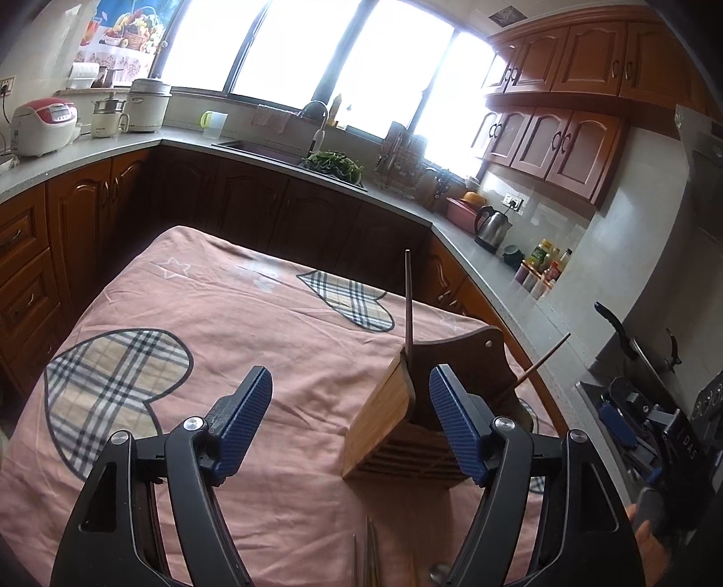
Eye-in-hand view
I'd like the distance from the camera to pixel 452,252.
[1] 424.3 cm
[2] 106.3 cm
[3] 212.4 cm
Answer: 2
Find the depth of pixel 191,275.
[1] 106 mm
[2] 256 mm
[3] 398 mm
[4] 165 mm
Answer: 3
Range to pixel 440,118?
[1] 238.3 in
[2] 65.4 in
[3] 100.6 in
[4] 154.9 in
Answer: 2
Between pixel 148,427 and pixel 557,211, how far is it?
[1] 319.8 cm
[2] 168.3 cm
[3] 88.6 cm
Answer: 2
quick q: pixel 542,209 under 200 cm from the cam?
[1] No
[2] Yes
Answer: 2
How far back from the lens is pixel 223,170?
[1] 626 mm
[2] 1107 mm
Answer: 2
